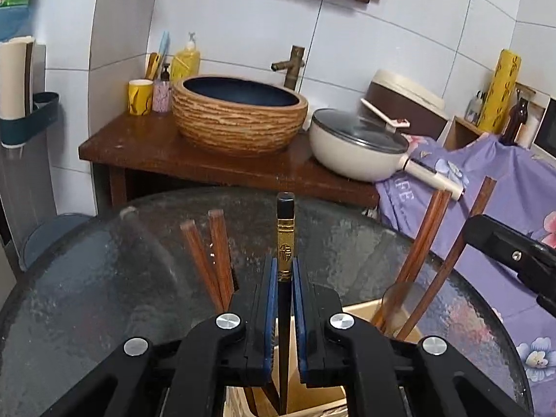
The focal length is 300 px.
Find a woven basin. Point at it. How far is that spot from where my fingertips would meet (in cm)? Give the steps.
Where the fingertips would meet: at (285, 264), depth ≈ 13.1 cm
Woven basin: at (238, 114), depth ≈ 66.5 cm
Forward = object depth - fingertip depth = 66.5 - 13.1 = 53.4 cm
Right of the fingertips ≈ -10.8 cm
Down from the fingertips ≈ -19.8 cm
Distance = sqrt(forward^2 + right^2 + down^2) = sqrt(53.4^2 + (-10.8)^2 + (-19.8)^2) = 58.0 cm
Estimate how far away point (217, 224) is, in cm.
14.2
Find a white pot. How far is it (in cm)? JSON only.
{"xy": [360, 146], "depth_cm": 70.6}
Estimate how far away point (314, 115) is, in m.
0.793
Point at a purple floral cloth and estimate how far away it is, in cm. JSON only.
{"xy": [531, 200], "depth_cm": 68.8}
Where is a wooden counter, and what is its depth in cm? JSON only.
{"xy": [189, 156], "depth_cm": 71.2}
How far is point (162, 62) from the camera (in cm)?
94.0
